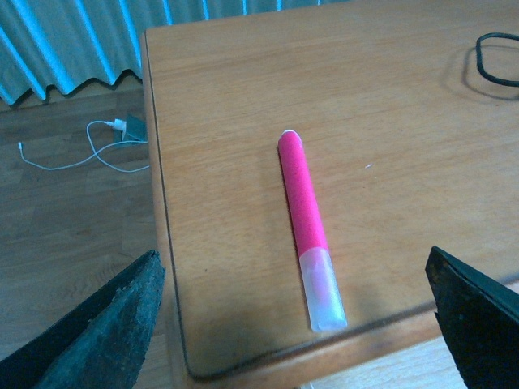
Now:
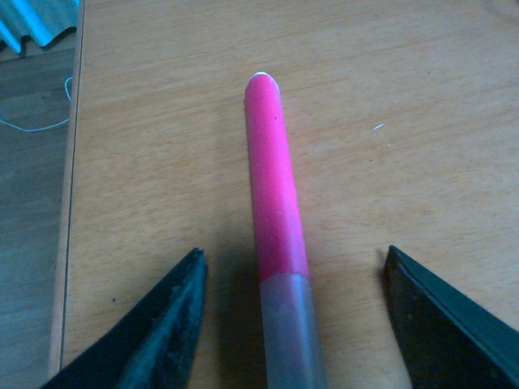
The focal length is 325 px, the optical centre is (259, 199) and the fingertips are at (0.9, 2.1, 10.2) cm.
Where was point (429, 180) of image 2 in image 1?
[402, 199]
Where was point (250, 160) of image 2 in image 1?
[285, 186]
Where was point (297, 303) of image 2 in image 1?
[324, 264]
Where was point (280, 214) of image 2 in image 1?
[310, 216]
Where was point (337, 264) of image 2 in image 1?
[345, 249]
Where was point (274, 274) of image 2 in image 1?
[309, 249]
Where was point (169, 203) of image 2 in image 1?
[233, 213]
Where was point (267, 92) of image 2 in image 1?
[294, 143]
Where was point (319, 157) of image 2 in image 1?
[329, 185]
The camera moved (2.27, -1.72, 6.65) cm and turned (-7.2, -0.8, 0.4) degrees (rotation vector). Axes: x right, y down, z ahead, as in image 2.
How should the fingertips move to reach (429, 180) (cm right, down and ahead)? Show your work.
In image 1: (402, 199)
Lens distortion: small
With the camera's turn undone = (402, 199) rotated by (7.2, 0.8, -0.4) degrees = (409, 157)
Shift in y = 157 - 180 = -23 px
Pixels from centre = 157 - 199 = -42 px
Depth = (focal length * move down - pixels from centre * move ahead) / shift = (325 * (-1.72) - (-42) * 6.65) / (-23) = (-559 - (-279.3)) / (-23) = -279.7 / (-23) = 12.2 cm
Right of the camera = (x - centre x) * depth / focal length = (429 - 259) * 12.2 / 325 = 6.4 cm
Down from the camera = (y - centre y) * depth / focal length = (180 - 199) * 12.2 / 325 = -0.7 cm
From the fingertips = (right, down, depth) - fingertips = (6.4, -0.7, 12.2) - (0.9, 2.1, 10.2) = (5.5, -2.8, 2.0) cm
Between the fingers? no
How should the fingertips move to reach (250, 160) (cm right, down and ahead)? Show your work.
In image 1: (285, 186)
Lens distortion: small
With the camera's turn undone = (285, 186) rotated by (7.2, 0.8, -0.4) degrees = (290, 144)
Shift in x = 290 - 250 = 40 px
Pixels from centre = 290 - 259 = 31 px
Depth = (focal length * move right - pixels from centre * move ahead) / shift = (325 * 2.27 - 31 * 6.65) / 40 = (737.75 - 206.15) / 40 = 531.6 / 40 = 13.3 cm
Right of the camera = (x - centre x) * depth / focal length = (250 - 259) * 13.3 / 325 = -0.4 cm
Down from the camera = (y - centre y) * depth / focal length = (160 - 199) * 13.3 / 325 = -1.6 cm
From the fingertips = (right, down, depth) - fingertips = (-0.4, -1.6, 13.3) - (0.9, 2.1, 10.2) = (-1.3, -3.7, 3.1) cm
Between the fingers? no
